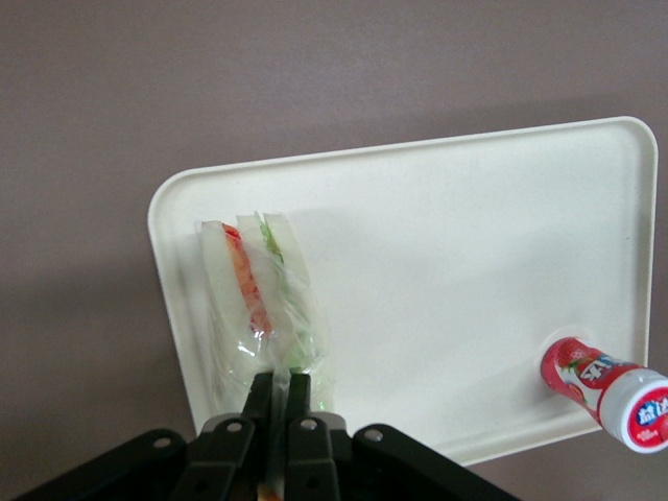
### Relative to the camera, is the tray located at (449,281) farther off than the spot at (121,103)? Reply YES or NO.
YES

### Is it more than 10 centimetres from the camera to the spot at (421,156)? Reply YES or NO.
YES

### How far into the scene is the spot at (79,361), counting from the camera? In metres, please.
Looks like 0.274 metres.

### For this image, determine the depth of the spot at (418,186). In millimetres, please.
Close to 292 millimetres.

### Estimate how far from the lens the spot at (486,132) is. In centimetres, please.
Looks like 29.6 centimetres.

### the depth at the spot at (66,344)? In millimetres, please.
Maybe 271 millimetres.

